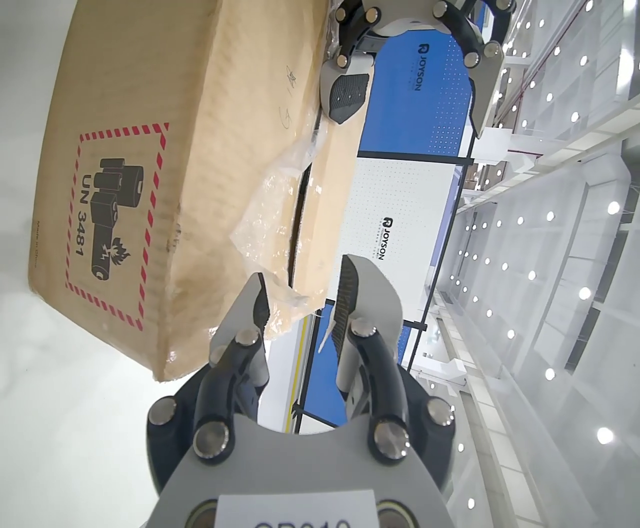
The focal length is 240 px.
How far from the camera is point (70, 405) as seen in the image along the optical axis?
0.715 feet

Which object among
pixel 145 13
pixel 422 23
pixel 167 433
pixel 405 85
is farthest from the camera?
pixel 405 85

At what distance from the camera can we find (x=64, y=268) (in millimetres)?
142

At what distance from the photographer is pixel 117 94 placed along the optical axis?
0.12 m

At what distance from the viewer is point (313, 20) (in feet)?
0.50

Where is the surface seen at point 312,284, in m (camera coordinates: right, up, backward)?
(0.000, -0.025, -0.271)

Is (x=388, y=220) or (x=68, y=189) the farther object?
(x=388, y=220)

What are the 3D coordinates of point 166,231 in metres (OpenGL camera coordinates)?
(-0.066, 0.014, -0.108)

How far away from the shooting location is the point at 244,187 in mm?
137

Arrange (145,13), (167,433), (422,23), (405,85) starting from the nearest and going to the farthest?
(167,433) < (145,13) < (422,23) < (405,85)

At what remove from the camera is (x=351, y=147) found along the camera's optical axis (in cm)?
27.7

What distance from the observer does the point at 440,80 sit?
1924 millimetres

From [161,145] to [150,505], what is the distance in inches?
19.60

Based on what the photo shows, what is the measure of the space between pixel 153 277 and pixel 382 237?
7.734 ft

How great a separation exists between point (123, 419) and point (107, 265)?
261 mm

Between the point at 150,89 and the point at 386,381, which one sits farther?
the point at 150,89

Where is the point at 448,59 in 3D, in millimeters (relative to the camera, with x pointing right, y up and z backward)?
(1147, 1719, -1868)

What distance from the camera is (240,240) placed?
145 mm

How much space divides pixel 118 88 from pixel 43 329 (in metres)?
0.20

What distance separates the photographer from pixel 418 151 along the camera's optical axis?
2092mm

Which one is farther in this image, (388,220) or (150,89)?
(388,220)

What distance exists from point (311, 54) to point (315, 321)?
2.72 m

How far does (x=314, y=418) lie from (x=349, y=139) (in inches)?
129.57
